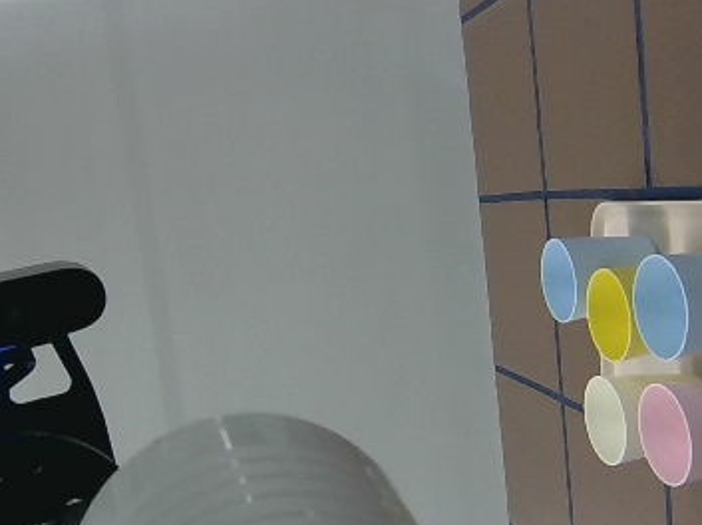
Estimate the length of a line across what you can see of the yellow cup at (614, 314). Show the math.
Real span ≈ 7.4 cm
Edges: (608, 270), (621, 360)
Span in pixels = sqrt((621 - 608)^2 + (360 - 270)^2) = 91 px
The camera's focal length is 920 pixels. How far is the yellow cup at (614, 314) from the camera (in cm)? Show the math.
Depth = focal length * real span / span in pixels = 920 * 7.4 / 91 = 74.8 cm
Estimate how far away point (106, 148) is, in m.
2.060
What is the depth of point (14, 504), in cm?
28.0
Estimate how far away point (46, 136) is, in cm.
205.5
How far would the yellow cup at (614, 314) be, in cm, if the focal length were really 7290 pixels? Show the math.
Depth = focal length * real span / span in pixels = 7290 * 7.4 / 91 = 592.8 cm
